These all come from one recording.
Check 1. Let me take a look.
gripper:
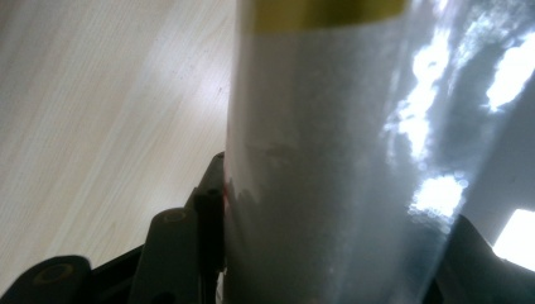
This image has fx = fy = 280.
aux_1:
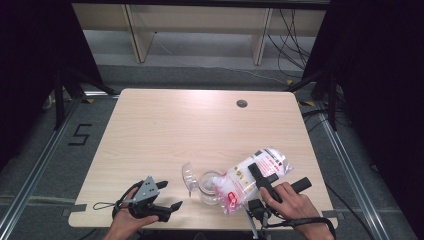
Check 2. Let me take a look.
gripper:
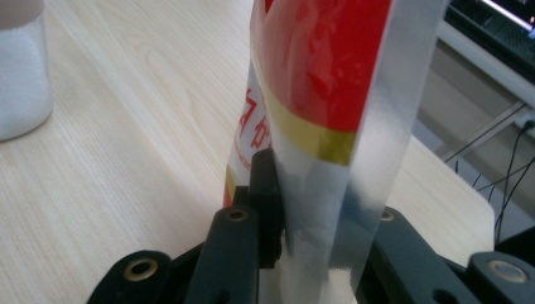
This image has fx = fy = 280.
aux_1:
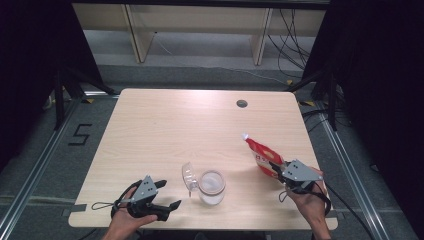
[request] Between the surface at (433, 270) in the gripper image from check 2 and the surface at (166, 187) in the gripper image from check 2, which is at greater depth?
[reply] surface at (166, 187) in the gripper image from check 2
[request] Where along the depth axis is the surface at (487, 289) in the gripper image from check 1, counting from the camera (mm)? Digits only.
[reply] 54
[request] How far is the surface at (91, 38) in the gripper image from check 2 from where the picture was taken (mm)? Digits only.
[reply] 275
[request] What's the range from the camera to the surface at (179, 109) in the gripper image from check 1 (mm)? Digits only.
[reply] 296
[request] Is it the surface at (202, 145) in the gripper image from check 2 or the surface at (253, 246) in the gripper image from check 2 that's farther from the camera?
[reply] surface at (202, 145) in the gripper image from check 2
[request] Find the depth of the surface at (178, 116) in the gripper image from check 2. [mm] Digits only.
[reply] 258
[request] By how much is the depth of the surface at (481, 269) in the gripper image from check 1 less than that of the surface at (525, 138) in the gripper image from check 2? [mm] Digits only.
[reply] 1209
